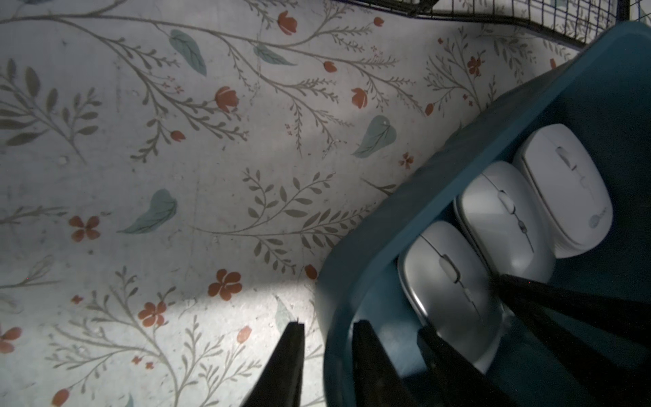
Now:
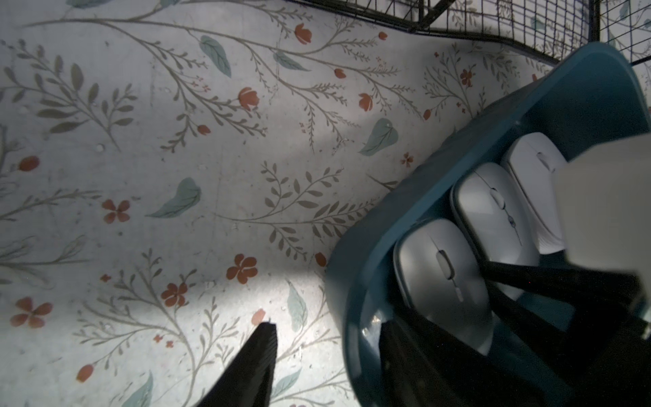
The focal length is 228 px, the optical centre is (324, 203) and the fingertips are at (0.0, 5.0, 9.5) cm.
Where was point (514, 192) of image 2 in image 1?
[527, 193]
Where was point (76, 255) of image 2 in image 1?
[43, 276]
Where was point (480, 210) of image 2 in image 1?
[487, 215]
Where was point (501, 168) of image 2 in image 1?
[513, 166]
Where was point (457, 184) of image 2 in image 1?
[462, 188]
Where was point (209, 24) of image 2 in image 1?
[180, 16]
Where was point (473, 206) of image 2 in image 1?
[479, 211]
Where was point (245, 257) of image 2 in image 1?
[228, 272]
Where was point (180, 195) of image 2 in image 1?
[154, 209]
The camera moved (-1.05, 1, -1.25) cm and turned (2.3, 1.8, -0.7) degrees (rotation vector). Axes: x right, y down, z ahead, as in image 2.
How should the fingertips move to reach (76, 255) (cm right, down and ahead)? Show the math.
Match in image 1: (43, 276)
Lens distortion: small
Corrected for the turn = (43, 276) rotated by (-2.3, -1.8, 0.7) degrees = (19, 286)
Parallax in x = 19 − 76 = -57 px
Pixels from centre = 19 − 324 = -305 px
Depth = (focal length × move right − pixels from centre × move ahead) / parallax = (228 × (-1.05) − (-305) × (-1.25)) / (-57) = (-239.4 − 381.25) / (-57) = -620.65 / (-57) = 10.9 cm
Right of the camera ≈ -11.9 cm
Down from the camera ≈ 2.3 cm
From the fingertips = (right, down, depth) − fingertips = (-11.9, 2.3, 10.9) − (0.0, 5.0, 9.5) = (-11.9, -2.7, 1.4) cm
Is that point where the fingertips would close? no
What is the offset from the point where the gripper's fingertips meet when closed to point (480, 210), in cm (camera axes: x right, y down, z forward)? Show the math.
Match in image 1: (487, 215)
Lens distortion: small
Corrected for the turn = (487, 215) rotated by (-2.3, -1.8, 0.7) degrees = (477, 226)
Parallax in y = 226 − 210 = 16 px
Pixels from centre = 226 − 203 = 23 px
Depth = (focal length × move down − pixels from centre × move ahead) / parallax = (228 × 1 − 23 × (-1.25)) / 16 = (228 − (-28.75)) / 16 = 256.75 / 16 = 16.0 cm
Right of the camera = (x − centre x) × depth / focal length = (480 − 324) × 16.0 / 228 = 10.9 cm
Down from the camera = (y − centre y) × depth / focal length = (210 − 203) × 16.0 / 228 = 0.5 cm
From the fingertips = (right, down, depth) − fingertips = (10.9, 0.5, 16.0) − (0.0, 5.0, 9.5) = (10.9, -4.5, 6.5) cm
Is that point where the fingertips would close? no
